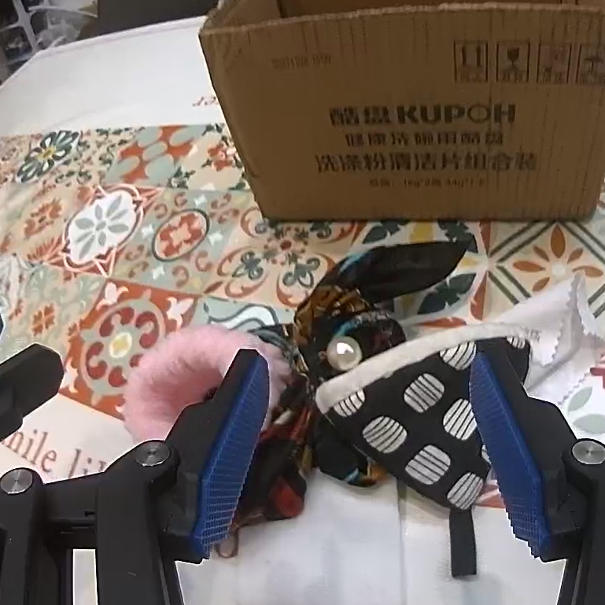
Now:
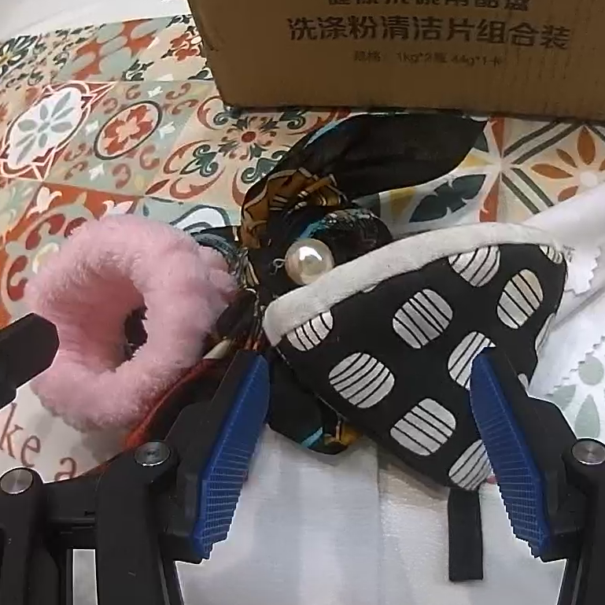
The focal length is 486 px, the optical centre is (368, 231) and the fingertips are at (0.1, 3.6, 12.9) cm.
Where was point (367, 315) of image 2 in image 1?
[387, 392]
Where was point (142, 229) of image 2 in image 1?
[223, 333]
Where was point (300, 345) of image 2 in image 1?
[342, 413]
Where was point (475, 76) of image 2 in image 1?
[465, 194]
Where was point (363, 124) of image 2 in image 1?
[380, 251]
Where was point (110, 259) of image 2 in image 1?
[203, 357]
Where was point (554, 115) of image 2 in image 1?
[531, 217]
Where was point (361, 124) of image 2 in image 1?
[378, 252]
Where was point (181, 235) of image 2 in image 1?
[247, 334]
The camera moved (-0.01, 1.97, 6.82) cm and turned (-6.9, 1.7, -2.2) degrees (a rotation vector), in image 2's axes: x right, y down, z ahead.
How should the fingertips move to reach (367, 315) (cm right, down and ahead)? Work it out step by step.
Match in image 1: (387, 392)
Lens distortion: too large to triangulate
Depth by eye ≈ 12.9 cm
Right of the camera = (x − centre x) × depth ÷ focal length = (367 − 368) × 12.9 ÷ 486 = 0.0 cm
Down from the camera = (y − centre y) × depth ÷ focal length = (315 − 231) × 12.9 ÷ 486 = 2.2 cm
From the fingertips = (right, down, depth) − fingertips = (0.0, 2.2, 12.9) − (0.1, 3.6, 12.9) = (-0.1, -1.4, 0.0) cm
Would the fingertips close on that exact spot? maybe
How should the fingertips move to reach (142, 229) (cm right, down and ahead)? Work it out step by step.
Match in image 1: (223, 333)
Lens distortion: too large to triangulate
Depth by eye ≈ 14.2 cm
Right of the camera ≈ -7.2 cm
Down from the camera ≈ -0.1 cm
From the fingertips = (right, down, depth) − fingertips = (-7.2, -0.1, 14.2) − (0.1, 3.6, 12.9) = (-7.3, -3.7, 1.3) cm
Would the fingertips close on that exact spot? no
